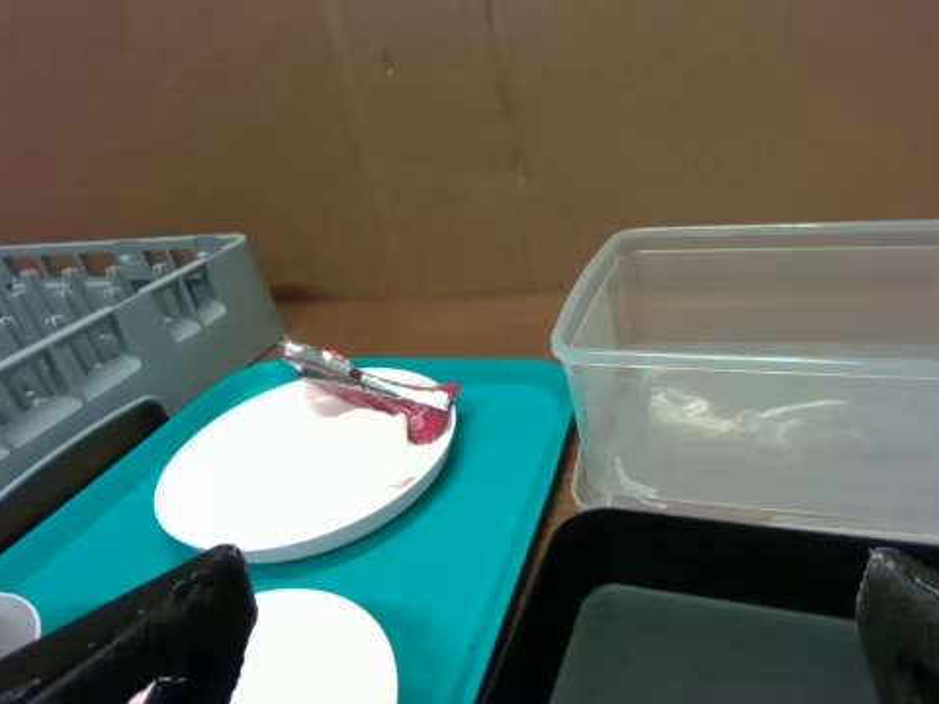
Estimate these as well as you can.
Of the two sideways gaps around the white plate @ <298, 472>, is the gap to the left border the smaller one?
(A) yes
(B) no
A
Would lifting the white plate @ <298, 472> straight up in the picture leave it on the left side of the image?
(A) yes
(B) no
A
